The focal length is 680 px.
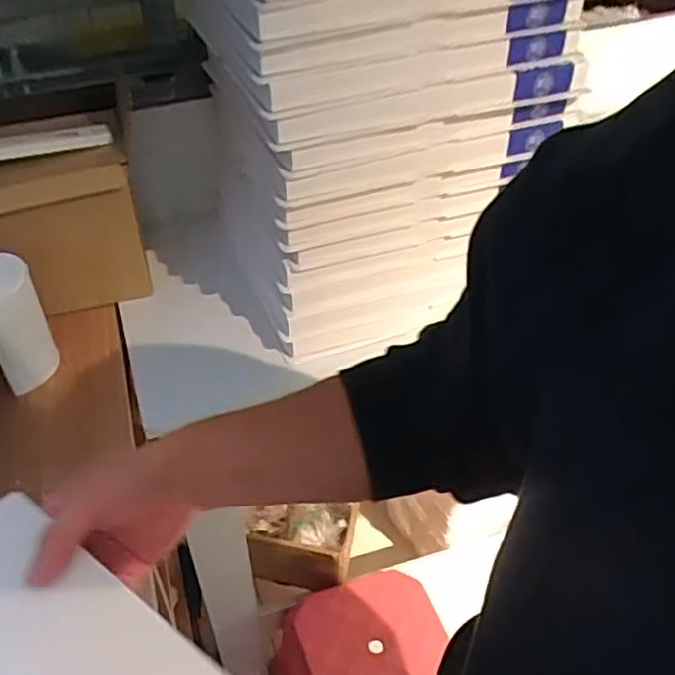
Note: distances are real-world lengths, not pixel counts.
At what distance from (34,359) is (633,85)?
1.020m

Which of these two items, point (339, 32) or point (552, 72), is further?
point (552, 72)

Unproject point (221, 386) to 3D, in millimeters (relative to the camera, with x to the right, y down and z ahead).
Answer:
(-131, 55, 752)

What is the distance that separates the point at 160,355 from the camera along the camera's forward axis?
2.518 ft

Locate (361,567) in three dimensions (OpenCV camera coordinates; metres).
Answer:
(0.046, 0.440, 1.269)

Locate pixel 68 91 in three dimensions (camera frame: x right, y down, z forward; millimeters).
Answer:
(-347, -316, 869)

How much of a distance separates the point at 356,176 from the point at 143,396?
12.62 inches

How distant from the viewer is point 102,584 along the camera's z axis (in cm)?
35.3

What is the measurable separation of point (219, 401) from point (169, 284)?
23.4 cm

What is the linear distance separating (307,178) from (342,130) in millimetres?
56

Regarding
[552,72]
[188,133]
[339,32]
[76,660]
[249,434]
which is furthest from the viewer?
[188,133]

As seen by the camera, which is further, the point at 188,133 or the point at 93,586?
the point at 188,133

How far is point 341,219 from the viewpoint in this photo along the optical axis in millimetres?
730

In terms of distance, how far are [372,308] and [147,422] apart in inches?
11.65

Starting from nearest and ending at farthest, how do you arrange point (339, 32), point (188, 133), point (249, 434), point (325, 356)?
point (249, 434), point (339, 32), point (325, 356), point (188, 133)

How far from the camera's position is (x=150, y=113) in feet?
3.025

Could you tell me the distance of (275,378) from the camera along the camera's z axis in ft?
2.529

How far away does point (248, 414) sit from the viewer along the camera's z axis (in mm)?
438

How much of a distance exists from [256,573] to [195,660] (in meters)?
0.893

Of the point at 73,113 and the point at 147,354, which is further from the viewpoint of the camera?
the point at 73,113

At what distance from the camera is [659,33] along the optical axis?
1152 mm

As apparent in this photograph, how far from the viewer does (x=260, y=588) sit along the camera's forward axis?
118.7 cm

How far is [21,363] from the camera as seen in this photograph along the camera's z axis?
71.7cm
